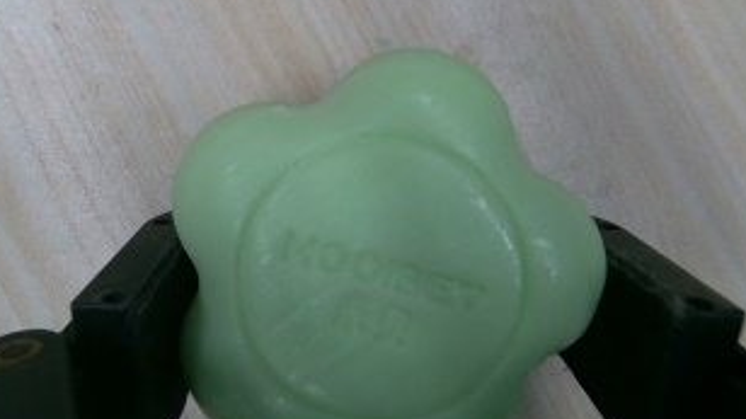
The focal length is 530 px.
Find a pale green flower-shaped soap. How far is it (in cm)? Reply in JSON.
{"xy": [400, 262], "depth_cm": 6.8}
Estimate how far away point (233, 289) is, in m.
0.071
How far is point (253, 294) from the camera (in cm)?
7.0
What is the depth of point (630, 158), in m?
0.107
